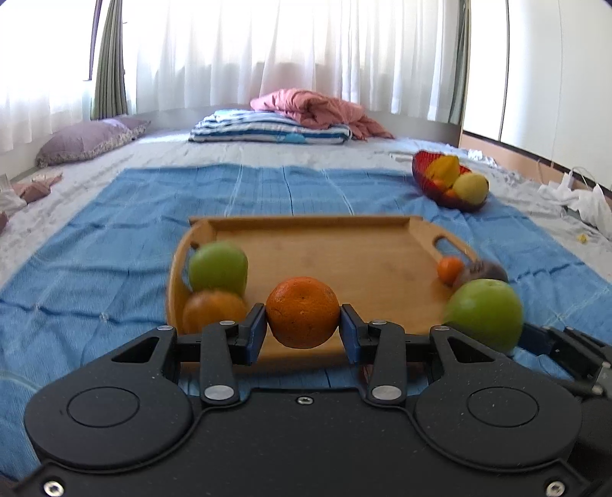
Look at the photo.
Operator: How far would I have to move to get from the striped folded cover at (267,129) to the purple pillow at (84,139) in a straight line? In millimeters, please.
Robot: 837
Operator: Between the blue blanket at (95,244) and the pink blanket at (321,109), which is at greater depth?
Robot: pink blanket
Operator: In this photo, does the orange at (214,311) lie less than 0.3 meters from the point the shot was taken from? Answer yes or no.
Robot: Yes
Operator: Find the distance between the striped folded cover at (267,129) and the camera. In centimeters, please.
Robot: 112.5
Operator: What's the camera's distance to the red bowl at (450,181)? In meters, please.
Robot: 0.613
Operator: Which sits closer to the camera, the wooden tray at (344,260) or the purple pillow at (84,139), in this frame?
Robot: wooden tray
